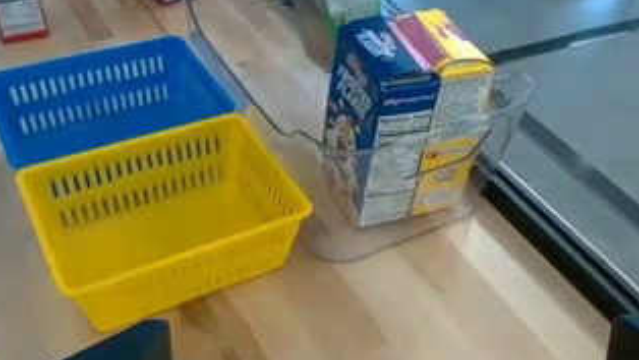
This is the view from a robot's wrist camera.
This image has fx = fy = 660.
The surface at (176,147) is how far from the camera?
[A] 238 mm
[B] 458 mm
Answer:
[B] 458 mm
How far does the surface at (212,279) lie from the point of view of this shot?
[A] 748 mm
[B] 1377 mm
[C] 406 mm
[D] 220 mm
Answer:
[C] 406 mm
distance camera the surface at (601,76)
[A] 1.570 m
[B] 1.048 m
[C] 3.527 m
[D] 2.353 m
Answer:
[D] 2.353 m
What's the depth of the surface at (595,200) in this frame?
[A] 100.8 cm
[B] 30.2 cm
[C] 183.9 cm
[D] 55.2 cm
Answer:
[C] 183.9 cm
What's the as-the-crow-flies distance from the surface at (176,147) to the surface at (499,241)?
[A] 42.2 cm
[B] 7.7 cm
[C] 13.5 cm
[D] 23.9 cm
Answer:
[D] 23.9 cm
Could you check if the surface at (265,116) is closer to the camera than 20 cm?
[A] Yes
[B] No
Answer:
[B] No
